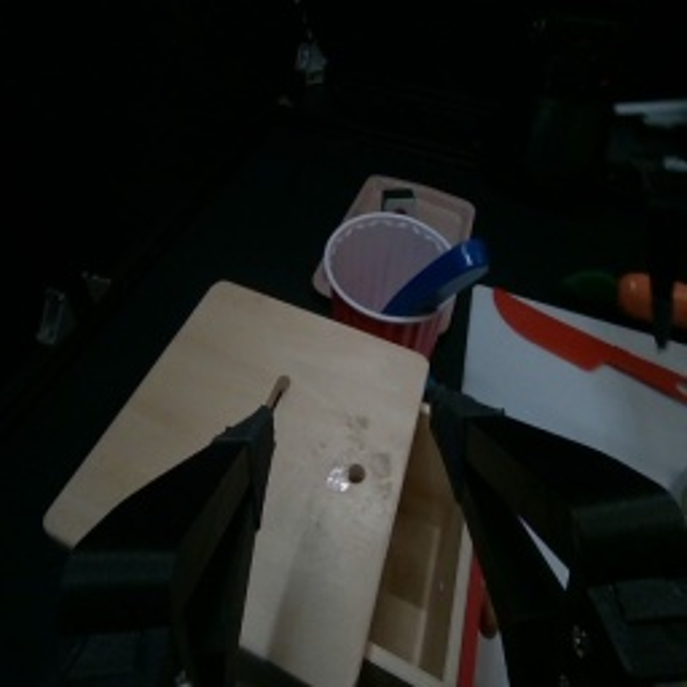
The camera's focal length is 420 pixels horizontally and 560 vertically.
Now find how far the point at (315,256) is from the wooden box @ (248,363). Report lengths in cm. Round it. 23
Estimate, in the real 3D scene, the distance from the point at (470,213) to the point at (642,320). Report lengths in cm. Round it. 19
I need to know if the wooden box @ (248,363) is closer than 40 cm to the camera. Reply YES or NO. YES
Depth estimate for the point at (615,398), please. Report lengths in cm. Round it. 33
